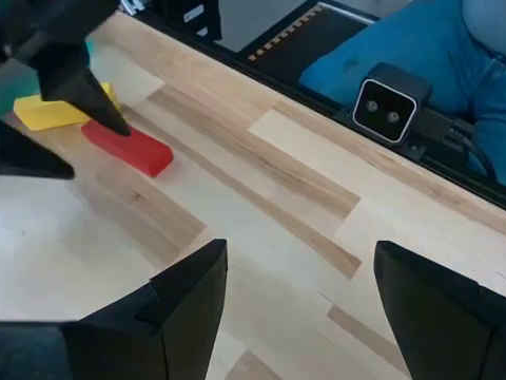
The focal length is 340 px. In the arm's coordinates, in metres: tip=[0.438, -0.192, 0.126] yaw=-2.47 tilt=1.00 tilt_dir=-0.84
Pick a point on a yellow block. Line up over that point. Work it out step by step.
Yellow block: pixel (42, 115)
Going straight down, the gripper lands at: (306, 342)
Error right in the image ≈ -0.208 m
Error up in the image ≈ 0.171 m
Image right, in the arm's axes = (cos(yaw), sin(yaw)) = (cos(-2.47), sin(-2.47)) = (-0.783, -0.622)
Image up, in the arm's axes = (-sin(yaw), cos(yaw)) = (0.622, -0.783)
Move = error right × image right + error up × image up = -0.208 × (-0.783, -0.622) + 0.171 × (0.622, -0.783) = (0.269, -0.005) m
Target = tip + move = (0.438, -0.192) + (0.269, -0.005) = (0.707, -0.197) m
Distance to move = √(0.269² + (-0.005)²) = 0.269 m
Lined up already (within 0.02 m)? 0.269 ≥ 0.02, so no
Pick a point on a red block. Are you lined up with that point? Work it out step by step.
Red block: pixel (146, 153)
Going straight down, the gripper lands at: (306, 342)
Error right in the image ≈ -0.113 m
Error up in the image ≈ 0.129 m
Image right, in the arm's axes = (cos(yaw), sin(yaw)) = (cos(-2.47), sin(-2.47)) = (-0.783, -0.622)
Image up, in the arm's axes = (-sin(yaw), cos(yaw)) = (0.622, -0.783)
Move = error right × image right + error up × image up = -0.113 × (-0.783, -0.622) + 0.129 × (0.622, -0.783) = (0.169, -0.031) m
Target = tip + move = (0.438, -0.192) + (0.169, -0.031) = (0.607, -0.223) m
Distance to move = √(0.169² + (-0.031)²) = 0.172 m
Lined up (within 0.02 m)? 0.172 ≥ 0.02, so no
